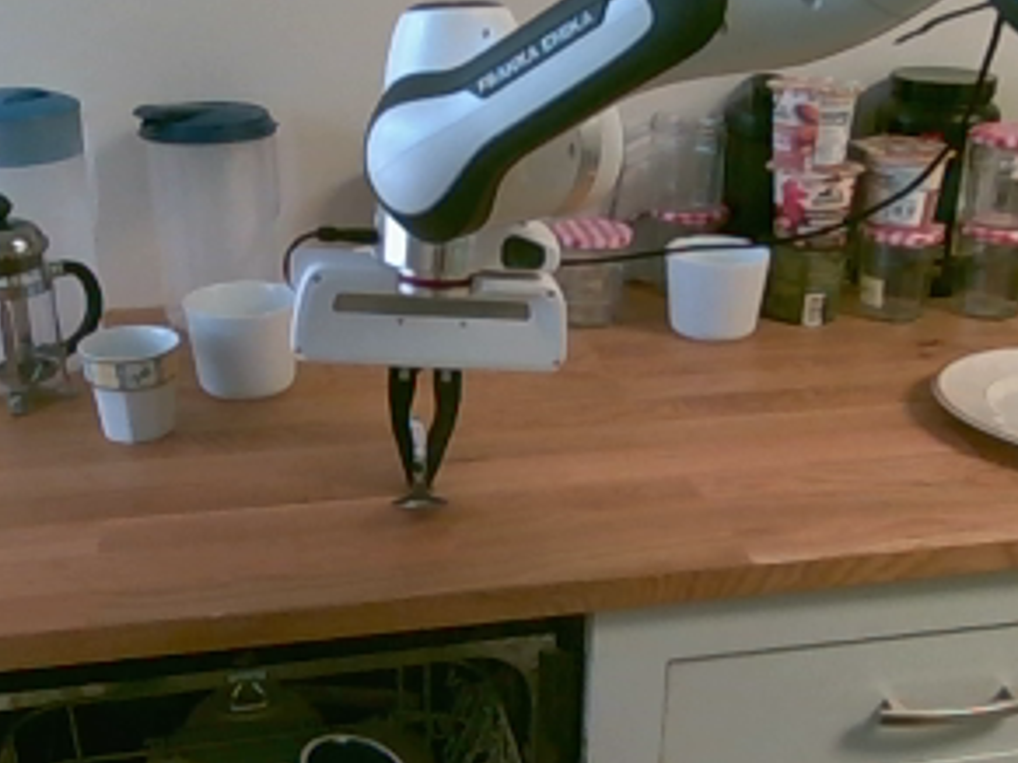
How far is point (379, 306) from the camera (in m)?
1.00
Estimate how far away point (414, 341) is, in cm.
100.9
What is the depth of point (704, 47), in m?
0.72
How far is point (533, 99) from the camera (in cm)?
76.6
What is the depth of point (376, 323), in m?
1.00
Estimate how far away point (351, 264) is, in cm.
98.4
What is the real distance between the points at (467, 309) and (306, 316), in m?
0.12
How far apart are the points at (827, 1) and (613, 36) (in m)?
0.11
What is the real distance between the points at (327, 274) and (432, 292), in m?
0.07
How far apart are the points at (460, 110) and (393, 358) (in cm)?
25.7
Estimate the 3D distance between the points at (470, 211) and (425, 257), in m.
0.14
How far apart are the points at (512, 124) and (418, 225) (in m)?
0.09
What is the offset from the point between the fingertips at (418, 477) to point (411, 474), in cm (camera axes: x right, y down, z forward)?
-0.5, -0.3, -1.4
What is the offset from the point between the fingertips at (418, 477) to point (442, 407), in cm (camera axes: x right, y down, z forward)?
1.9, -5.2, -3.4
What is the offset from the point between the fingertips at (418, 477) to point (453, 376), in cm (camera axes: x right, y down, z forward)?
2.7, -7.5, -4.4
